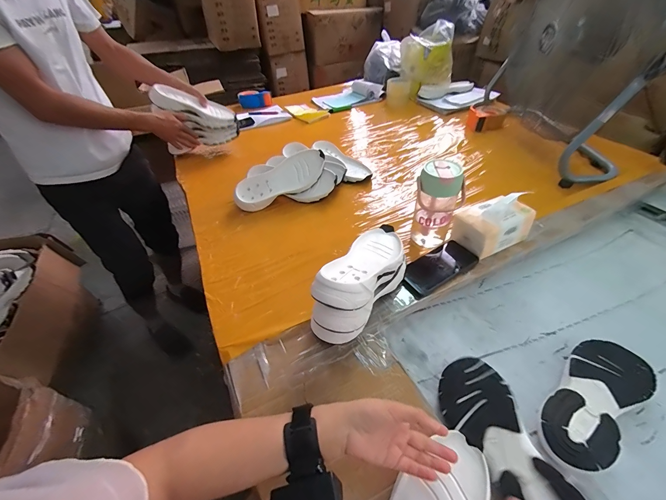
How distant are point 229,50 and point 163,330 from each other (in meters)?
1.940

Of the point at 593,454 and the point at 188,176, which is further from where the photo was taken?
the point at 188,176

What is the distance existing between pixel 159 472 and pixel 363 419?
0.209m

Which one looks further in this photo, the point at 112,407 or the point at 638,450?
the point at 112,407

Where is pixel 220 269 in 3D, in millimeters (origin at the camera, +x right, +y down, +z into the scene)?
(-251, 44, 672)

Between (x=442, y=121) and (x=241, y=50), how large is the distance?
1685 mm

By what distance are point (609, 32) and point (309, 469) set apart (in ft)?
4.144

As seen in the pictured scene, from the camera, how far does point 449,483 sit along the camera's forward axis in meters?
0.373

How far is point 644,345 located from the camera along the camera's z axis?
0.549 meters

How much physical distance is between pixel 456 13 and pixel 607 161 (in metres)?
1.853

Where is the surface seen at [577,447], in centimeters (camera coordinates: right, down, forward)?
(32.5, 26.2, 40.1)

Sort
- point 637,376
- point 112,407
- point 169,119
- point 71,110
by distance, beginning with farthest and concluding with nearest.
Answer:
point 112,407, point 169,119, point 71,110, point 637,376

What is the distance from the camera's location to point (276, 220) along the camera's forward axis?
0.792 meters

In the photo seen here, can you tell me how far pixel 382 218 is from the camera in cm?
79.4

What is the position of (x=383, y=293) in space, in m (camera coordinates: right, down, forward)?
(0.094, 0.081, 0.564)

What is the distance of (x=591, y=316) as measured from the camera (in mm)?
601

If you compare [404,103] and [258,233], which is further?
[404,103]

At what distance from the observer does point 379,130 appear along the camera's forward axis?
4.066ft

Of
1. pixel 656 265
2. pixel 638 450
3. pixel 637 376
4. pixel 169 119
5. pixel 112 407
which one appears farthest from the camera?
pixel 112 407

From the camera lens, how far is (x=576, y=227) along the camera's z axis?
711 mm

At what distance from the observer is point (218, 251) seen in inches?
28.12

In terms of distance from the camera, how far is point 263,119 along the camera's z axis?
137.3cm

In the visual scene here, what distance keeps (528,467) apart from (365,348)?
10.18 inches
